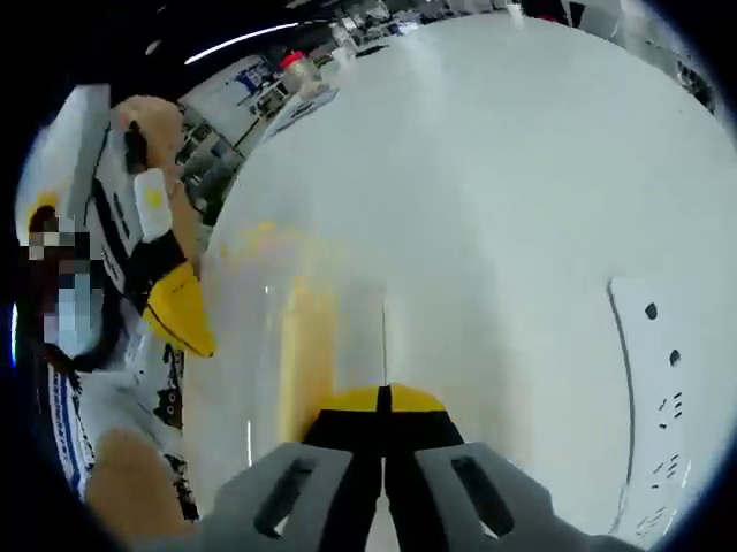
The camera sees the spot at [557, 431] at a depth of 7.2 cm.
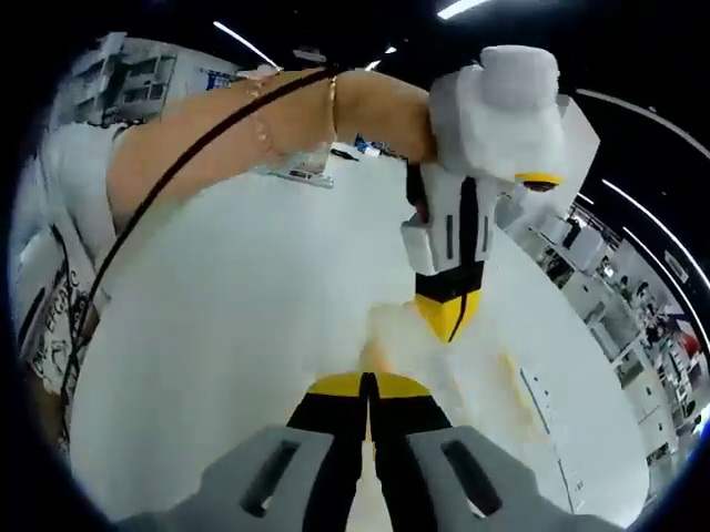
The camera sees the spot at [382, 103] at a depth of 10.4 cm.
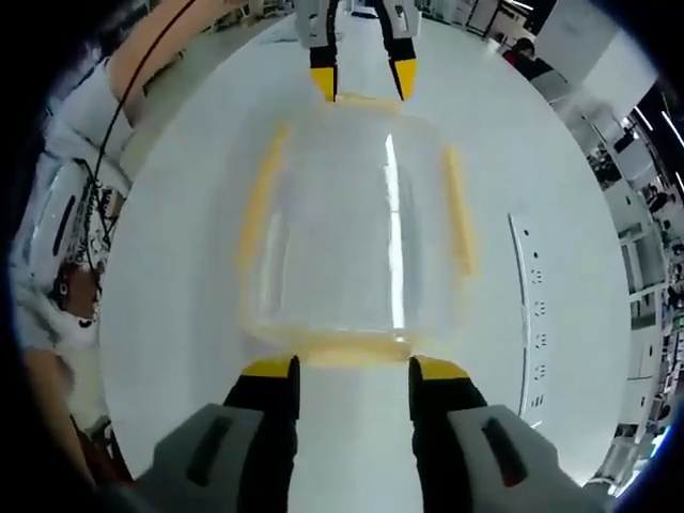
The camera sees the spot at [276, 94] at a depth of 26.8 cm.
